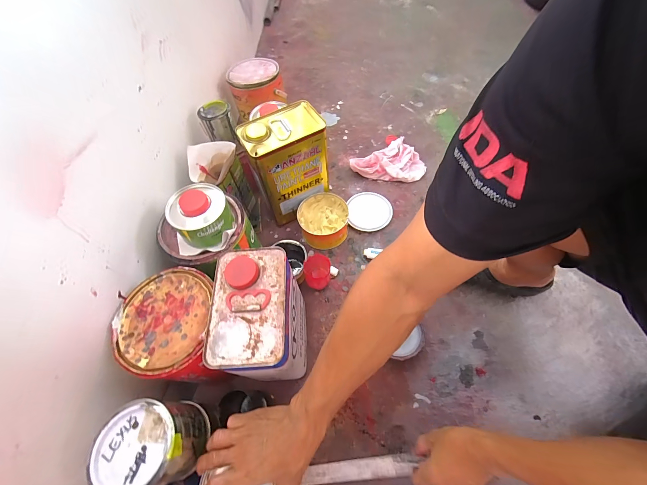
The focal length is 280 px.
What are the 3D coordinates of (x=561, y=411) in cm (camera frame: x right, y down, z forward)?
(43.1, 30.7, 51.0)

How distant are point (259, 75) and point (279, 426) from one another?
874 mm

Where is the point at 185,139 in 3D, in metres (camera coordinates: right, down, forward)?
(-0.327, -0.244, 0.665)

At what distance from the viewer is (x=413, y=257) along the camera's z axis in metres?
0.251

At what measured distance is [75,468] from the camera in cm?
36.6

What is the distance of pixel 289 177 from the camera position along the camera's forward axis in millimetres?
617

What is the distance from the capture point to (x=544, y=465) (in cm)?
32.4

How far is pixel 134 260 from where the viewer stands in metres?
0.489

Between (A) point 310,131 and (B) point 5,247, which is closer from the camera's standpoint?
(B) point 5,247

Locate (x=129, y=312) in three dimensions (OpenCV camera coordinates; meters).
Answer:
(-0.306, 0.111, 0.444)

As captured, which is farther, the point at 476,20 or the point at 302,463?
the point at 476,20

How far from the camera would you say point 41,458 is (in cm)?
33.3

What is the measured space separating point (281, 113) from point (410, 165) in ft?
1.331

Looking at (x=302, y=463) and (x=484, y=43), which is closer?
(x=302, y=463)

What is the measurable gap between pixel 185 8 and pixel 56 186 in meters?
0.973

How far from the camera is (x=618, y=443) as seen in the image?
288 mm

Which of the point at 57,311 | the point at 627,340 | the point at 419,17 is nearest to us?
the point at 57,311

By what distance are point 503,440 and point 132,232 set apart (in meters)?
0.653

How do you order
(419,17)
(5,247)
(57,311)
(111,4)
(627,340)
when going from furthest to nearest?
1. (419,17)
2. (111,4)
3. (627,340)
4. (57,311)
5. (5,247)

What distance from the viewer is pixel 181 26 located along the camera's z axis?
1.023m

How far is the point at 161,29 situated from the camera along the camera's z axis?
1044 mm

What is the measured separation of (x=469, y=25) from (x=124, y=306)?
1.667m

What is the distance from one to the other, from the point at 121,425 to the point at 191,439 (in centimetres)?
9.1
